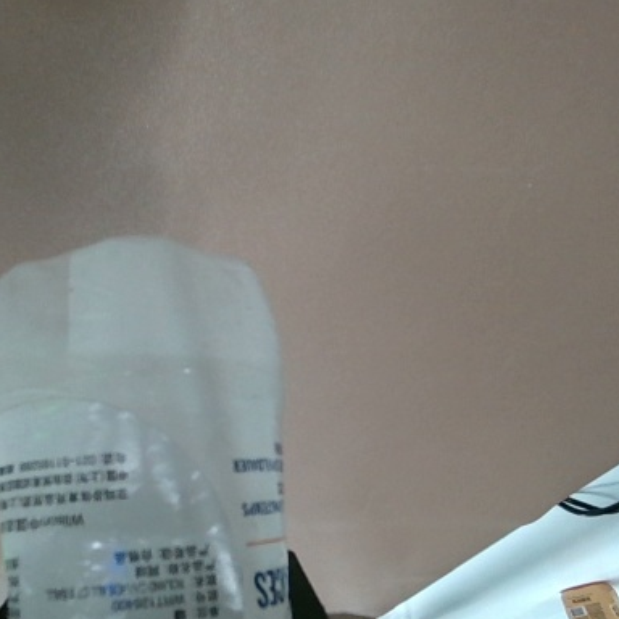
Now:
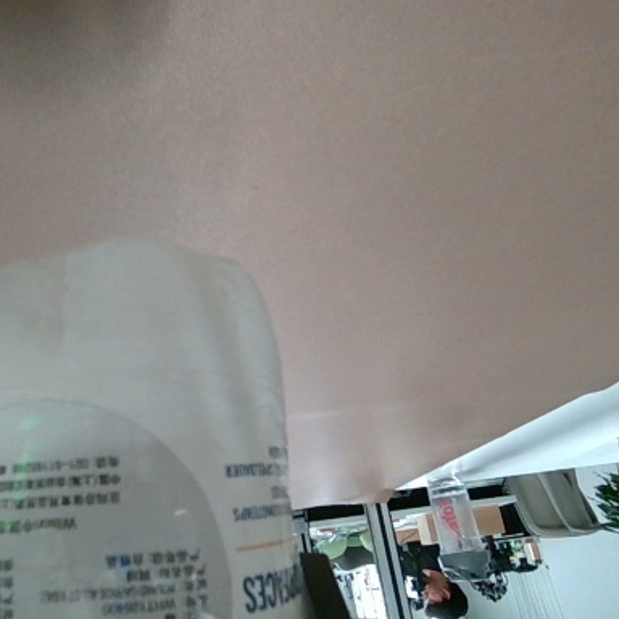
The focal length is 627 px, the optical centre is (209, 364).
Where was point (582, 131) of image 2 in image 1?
[469, 240]
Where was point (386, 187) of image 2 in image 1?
[316, 275]
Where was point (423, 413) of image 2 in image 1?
[365, 536]
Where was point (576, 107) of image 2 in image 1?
[460, 218]
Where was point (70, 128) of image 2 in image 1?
[60, 191]
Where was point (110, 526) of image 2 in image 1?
moved
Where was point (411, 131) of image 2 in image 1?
[333, 225]
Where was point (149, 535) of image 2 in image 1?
moved
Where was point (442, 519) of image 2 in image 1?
out of view
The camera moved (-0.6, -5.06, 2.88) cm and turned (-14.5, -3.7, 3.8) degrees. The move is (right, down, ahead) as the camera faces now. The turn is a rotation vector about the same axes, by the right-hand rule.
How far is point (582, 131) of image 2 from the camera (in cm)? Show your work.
Match in image 1: (469, 240)
Lens distortion: small
With the camera's turn undone = (469, 240) rotated by (14.5, 3.7, -3.8) degrees = (530, 34)
Disparity in y = 34 - 131 = -97 px
Pixels from centre = 34 - 364 = -330 px
Depth = (focal length * move down - pixels from centre * move ahead) / disparity = (627 * (-5.06) - (-330) * 2.88) / (-97) = (-3172.62 - (-950.4)) / (-97) = -2222.22 / (-97) = 22.9 cm
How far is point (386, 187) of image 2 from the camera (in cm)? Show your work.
Match in image 1: (316, 275)
Lens distortion: small
With the camera's turn undone = (316, 275) rotated by (14.5, 3.7, -3.8) degrees = (356, 92)
Disparity in y = 92 - 187 = -95 px
Pixels from centre = 92 - 364 = -272 px
Depth = (focal length * move down - pixels from centre * move ahead) / disparity = (627 * (-5.06) - (-272) * 2.88) / (-95) = (-3172.62 - (-783.36)) / (-95) = -2389.26 / (-95) = 25.2 cm
